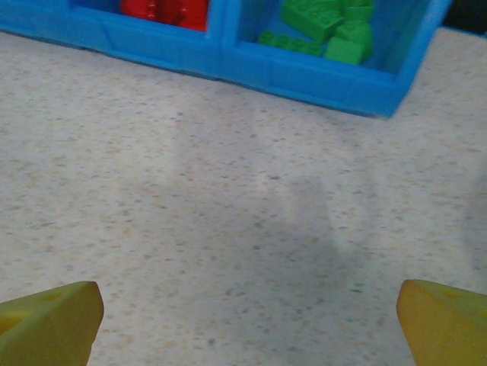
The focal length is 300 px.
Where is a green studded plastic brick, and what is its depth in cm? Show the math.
Location: (345, 51)
Edge pixels: (327, 46), (363, 57)
Size in pixels = √((363 - 327)² + (57 - 46)²) = 38 px
Physical size ≈ 3.4 cm
Distance = focal length · physical size / size in pixels = 300 · 3.4 / 38 = 26.8 cm
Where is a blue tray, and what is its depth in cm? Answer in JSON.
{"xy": [225, 52], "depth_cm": 23.5}
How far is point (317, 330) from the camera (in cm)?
18.9
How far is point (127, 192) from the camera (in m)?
0.234
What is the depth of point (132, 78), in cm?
29.8
